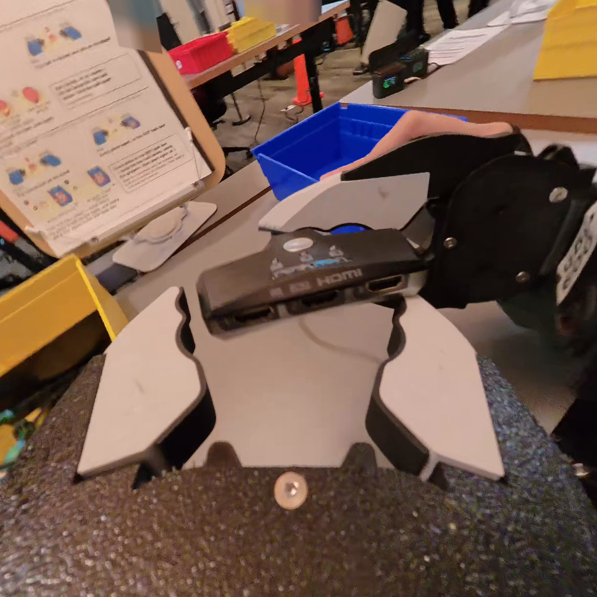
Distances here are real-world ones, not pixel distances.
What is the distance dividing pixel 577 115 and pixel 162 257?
767 millimetres

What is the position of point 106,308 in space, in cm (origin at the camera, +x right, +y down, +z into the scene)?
(-25.1, 1.4, 34.5)

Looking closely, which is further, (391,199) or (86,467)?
(391,199)

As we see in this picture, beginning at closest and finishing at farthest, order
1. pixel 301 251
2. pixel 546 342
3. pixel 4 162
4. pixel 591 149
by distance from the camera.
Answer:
pixel 301 251, pixel 546 342, pixel 4 162, pixel 591 149

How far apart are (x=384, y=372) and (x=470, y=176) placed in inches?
3.95

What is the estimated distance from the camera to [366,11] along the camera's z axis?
3982 millimetres

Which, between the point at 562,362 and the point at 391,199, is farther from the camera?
the point at 562,362

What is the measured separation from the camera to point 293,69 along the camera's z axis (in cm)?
417.1

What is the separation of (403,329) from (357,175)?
0.079m

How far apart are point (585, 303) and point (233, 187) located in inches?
27.24

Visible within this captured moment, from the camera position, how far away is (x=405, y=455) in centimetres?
6.5

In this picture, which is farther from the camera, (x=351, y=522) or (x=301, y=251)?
(x=301, y=251)

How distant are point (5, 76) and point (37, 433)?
1.910ft

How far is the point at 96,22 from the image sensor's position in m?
0.404

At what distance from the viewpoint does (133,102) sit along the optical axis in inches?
17.03

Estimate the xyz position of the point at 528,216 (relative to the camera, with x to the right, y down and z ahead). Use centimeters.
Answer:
(10.5, -3.7, 12.6)

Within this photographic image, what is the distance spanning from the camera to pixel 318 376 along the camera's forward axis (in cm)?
30.3

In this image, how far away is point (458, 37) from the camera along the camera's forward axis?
34.53 inches

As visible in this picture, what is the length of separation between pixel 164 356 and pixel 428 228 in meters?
0.148

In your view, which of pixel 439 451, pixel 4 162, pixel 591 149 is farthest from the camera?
pixel 591 149

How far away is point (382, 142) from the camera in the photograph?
0.524 feet

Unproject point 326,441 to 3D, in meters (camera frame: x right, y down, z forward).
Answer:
(0.028, 0.140, 0.258)

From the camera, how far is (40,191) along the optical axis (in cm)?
40.7
